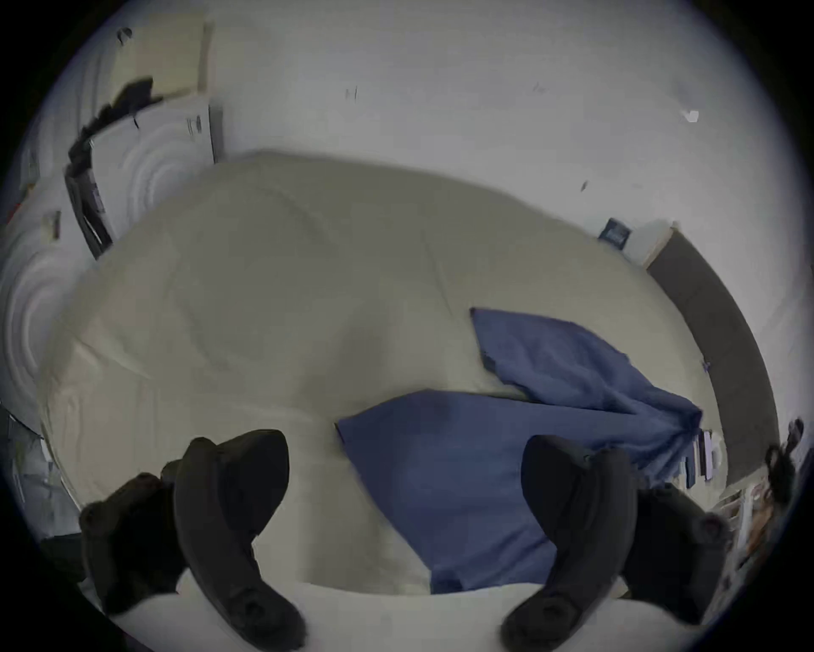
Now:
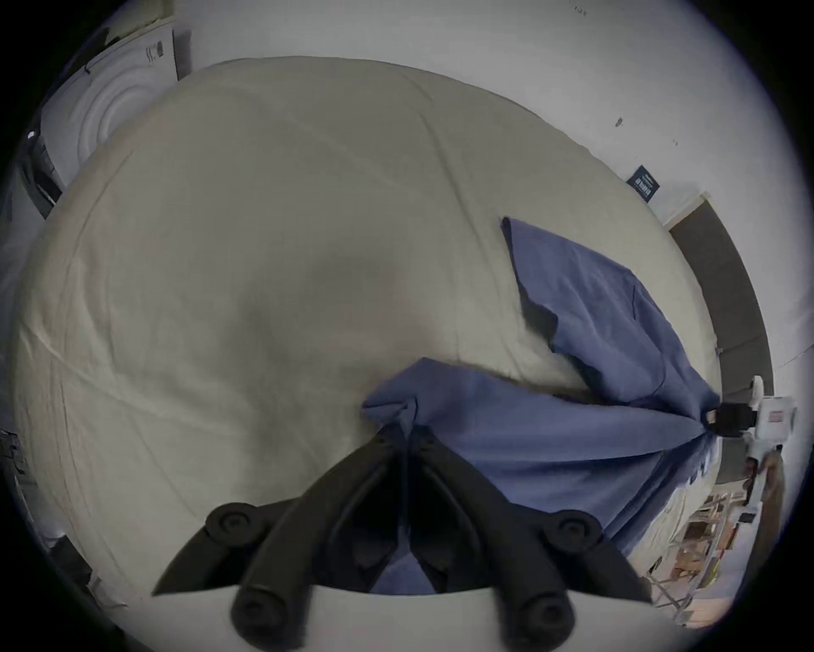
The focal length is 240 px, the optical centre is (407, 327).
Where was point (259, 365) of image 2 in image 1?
[346, 406]
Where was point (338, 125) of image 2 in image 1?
[367, 247]
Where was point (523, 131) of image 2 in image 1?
[500, 222]
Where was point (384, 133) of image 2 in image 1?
[399, 254]
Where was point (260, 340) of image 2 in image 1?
[346, 392]
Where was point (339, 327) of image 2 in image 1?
[389, 385]
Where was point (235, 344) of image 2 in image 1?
[330, 395]
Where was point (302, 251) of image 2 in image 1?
[363, 344]
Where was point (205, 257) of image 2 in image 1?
[300, 343]
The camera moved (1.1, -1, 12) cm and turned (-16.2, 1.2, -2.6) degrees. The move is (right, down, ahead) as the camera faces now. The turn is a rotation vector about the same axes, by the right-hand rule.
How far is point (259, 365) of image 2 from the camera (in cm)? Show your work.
Same point in image 1: (346, 406)
Lens distortion: too large to triangulate
Depth: about 10.7 cm
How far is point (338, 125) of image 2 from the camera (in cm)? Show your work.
Same point in image 1: (367, 247)
Lens distortion: too large to triangulate
Depth: about 18.9 cm
